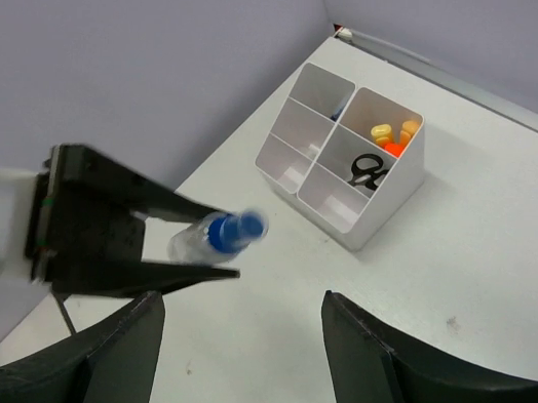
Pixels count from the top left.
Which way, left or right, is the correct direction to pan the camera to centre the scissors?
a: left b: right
b
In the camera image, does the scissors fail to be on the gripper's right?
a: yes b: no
b
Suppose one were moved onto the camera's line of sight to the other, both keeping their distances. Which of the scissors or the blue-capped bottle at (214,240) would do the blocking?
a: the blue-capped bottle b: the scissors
a
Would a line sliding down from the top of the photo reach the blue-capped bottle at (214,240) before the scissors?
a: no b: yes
a
